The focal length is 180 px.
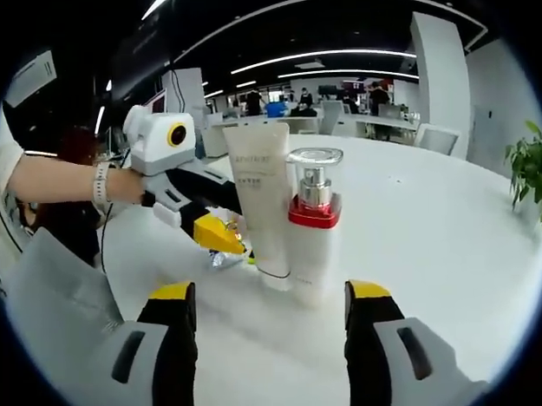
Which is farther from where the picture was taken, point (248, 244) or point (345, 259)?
point (248, 244)

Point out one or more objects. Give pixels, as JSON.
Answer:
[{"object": "table", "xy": [447, 220]}]

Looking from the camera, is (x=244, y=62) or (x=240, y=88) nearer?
(x=244, y=62)

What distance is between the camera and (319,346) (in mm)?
140

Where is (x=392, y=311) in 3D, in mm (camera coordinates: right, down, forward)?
(57, 50, 61)

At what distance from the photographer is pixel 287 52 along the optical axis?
3767 mm

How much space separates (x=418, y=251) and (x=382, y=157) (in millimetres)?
510

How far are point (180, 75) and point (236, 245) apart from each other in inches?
199.73

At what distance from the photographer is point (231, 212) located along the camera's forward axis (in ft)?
1.16

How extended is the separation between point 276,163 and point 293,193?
27 mm

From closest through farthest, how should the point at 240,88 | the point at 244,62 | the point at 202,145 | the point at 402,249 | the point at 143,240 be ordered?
the point at 402,249, the point at 143,240, the point at 202,145, the point at 244,62, the point at 240,88

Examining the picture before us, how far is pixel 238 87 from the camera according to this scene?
484.6 cm

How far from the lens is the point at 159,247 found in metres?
0.30

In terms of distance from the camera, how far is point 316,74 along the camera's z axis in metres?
4.62

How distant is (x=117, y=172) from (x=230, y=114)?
465.3 centimetres

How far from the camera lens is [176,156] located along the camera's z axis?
7.41 inches

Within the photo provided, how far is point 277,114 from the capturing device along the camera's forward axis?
2560mm

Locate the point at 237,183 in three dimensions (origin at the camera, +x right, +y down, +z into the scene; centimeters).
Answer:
(-2.9, -1.7, 15.7)
